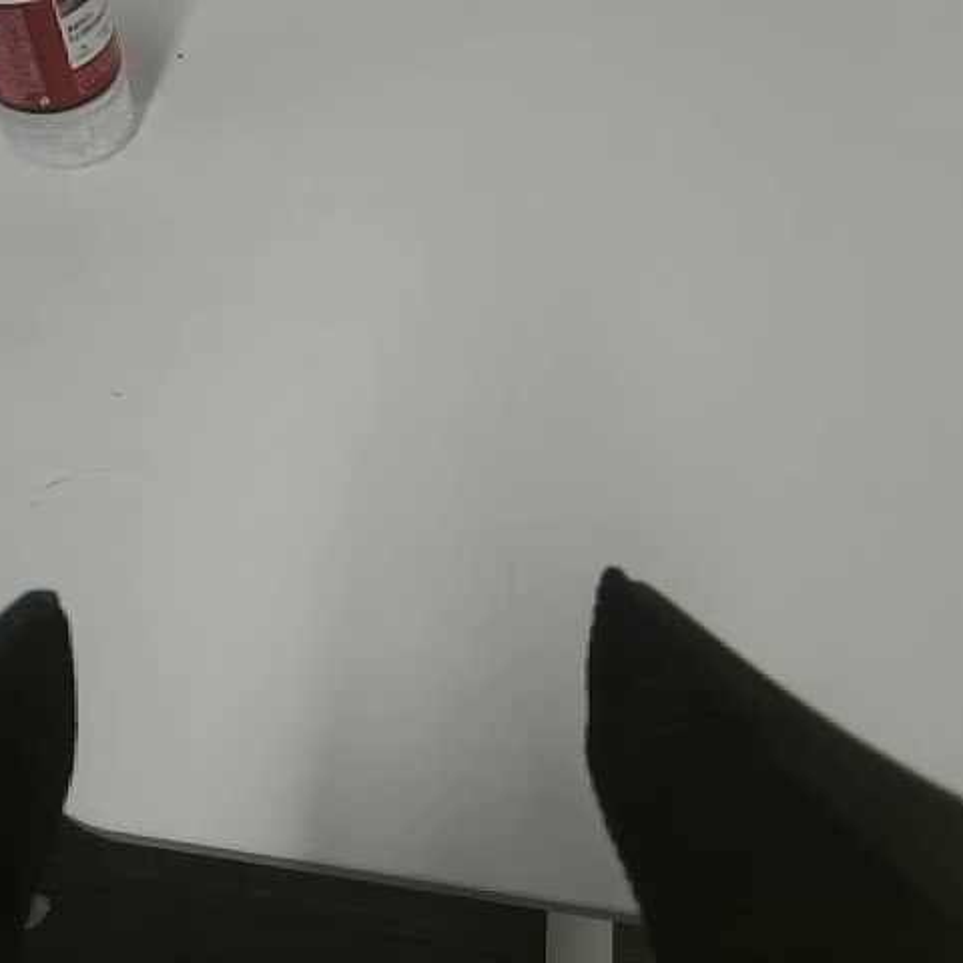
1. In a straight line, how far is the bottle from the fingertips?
The fingertips are 373mm from the bottle.
